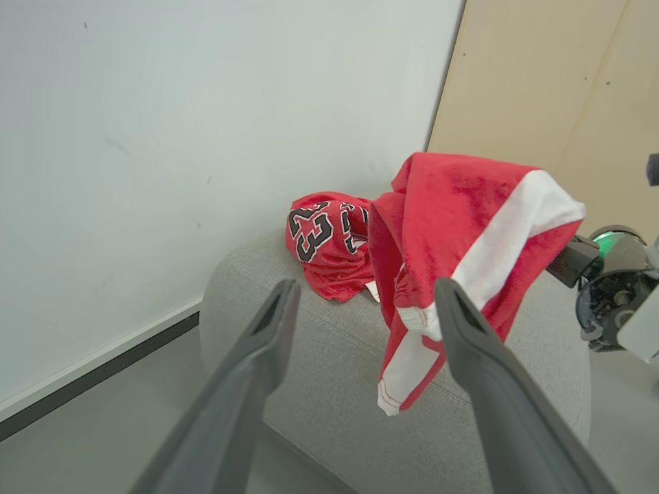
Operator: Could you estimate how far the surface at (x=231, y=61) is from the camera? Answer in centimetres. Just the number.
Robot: 64.1
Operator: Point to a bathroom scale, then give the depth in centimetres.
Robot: Bathroom scale not found.
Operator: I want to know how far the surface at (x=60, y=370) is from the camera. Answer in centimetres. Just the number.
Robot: 58.2
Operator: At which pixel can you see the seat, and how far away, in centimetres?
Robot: (x=331, y=357), 40.5 centimeters
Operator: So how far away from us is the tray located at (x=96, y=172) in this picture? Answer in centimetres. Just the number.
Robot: Not in the image.
